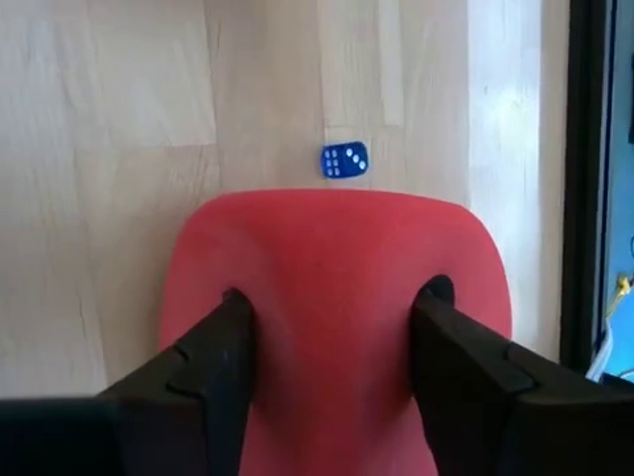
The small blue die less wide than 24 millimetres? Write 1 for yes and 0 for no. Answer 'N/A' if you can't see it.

1

